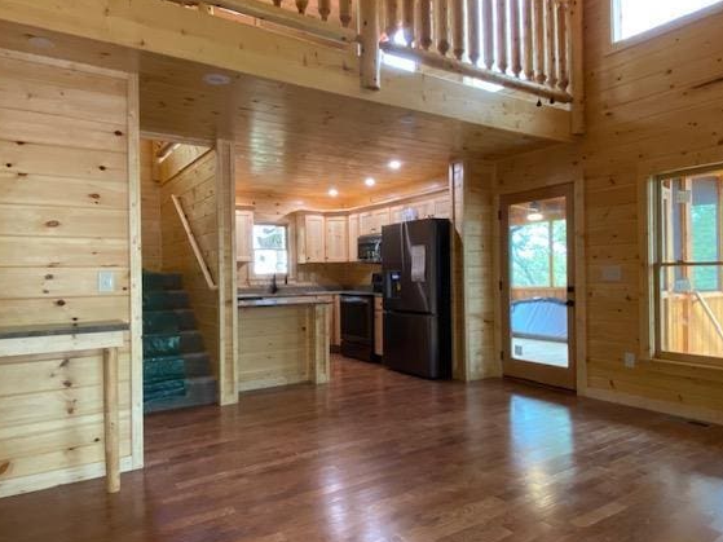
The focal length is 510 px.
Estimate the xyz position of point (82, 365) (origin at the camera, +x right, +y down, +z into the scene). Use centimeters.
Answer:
(-161, 54, 290)

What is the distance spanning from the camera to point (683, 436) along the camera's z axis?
3.50 m

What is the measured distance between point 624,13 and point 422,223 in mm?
2613

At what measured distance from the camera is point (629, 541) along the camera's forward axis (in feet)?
7.08

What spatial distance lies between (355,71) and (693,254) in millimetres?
2976

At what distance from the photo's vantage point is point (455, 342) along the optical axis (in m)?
5.46

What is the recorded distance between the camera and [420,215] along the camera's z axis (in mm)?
6707

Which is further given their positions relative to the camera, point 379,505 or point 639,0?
point 639,0

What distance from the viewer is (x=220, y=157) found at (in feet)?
15.0

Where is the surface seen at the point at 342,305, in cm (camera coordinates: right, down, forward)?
(-28, 51, 735)

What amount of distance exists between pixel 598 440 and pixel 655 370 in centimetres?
112

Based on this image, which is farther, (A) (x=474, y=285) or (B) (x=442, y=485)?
(A) (x=474, y=285)

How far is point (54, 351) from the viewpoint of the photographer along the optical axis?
246 centimetres

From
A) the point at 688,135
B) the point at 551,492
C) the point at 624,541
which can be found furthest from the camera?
the point at 688,135

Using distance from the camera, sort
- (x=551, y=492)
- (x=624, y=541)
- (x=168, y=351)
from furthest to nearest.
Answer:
1. (x=168, y=351)
2. (x=551, y=492)
3. (x=624, y=541)

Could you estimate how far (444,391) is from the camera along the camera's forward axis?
4.91m

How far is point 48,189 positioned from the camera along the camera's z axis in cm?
284

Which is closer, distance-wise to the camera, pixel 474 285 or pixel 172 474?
pixel 172 474

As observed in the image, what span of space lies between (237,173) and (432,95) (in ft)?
11.3

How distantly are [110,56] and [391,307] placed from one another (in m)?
4.02

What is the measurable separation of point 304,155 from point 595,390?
3.62 meters

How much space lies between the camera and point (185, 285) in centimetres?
559

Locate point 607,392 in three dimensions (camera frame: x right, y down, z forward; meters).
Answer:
(2.18, 1.08, 4.48)
